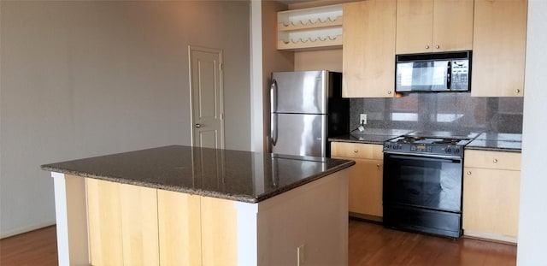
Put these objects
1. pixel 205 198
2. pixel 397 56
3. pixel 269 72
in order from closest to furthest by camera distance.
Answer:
1. pixel 205 198
2. pixel 397 56
3. pixel 269 72

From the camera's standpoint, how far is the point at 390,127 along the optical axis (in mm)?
4406

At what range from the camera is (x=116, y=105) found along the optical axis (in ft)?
14.3

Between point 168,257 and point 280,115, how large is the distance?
2.57m

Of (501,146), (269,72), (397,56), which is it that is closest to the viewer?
(501,146)

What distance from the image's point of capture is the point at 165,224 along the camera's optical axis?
7.48ft

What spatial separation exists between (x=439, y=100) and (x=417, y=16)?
874 millimetres

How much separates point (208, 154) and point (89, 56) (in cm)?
204

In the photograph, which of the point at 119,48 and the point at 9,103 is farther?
the point at 119,48

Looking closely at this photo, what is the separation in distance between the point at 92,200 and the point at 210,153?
32.1 inches

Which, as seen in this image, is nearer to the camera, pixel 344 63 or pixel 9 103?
pixel 9 103

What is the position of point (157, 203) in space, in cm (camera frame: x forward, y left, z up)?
(230, 65, -39)

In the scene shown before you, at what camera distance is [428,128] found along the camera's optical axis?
4191mm

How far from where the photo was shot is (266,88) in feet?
15.5

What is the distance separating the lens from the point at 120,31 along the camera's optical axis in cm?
433

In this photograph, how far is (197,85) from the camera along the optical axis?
538cm

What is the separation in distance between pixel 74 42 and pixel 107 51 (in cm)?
35

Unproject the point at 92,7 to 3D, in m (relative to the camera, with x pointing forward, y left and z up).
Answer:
(4.05, 1.79, 1.24)

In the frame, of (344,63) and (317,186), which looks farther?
(344,63)

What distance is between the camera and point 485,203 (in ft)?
11.2

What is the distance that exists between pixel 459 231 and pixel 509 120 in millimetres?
1151

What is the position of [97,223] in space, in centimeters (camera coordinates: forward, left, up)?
(258, 111, -57)

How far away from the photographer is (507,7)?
3.43 metres
